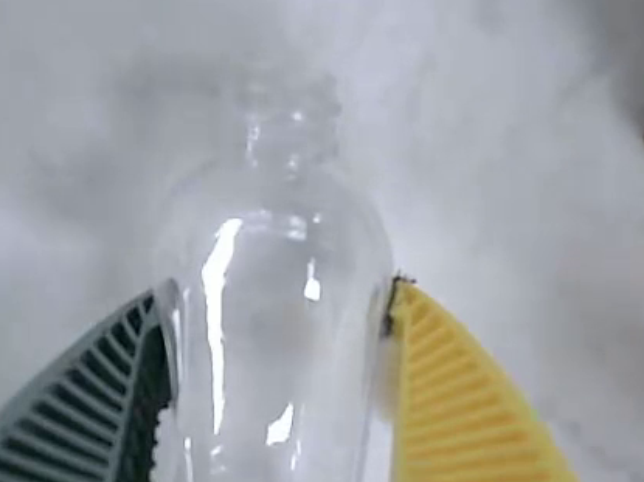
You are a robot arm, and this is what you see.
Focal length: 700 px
What's the camera's distance to point (619,321)? Report lengths in centimetres. A rough figure will do.
14

Estimate the distance between the camera and point (424,316). Report lengths in centimetres. A rough figure will do.
12

Measure how much further back point (568,399) is relative to point (197,24). Report lengths in centimetres. A rough figure will do.
5

Which one is deeper in the image, point (585,378) or point (470,51)?
point (585,378)

Check whether the distance from the camera to point (58,126) is below 28 centimeters.
Yes.

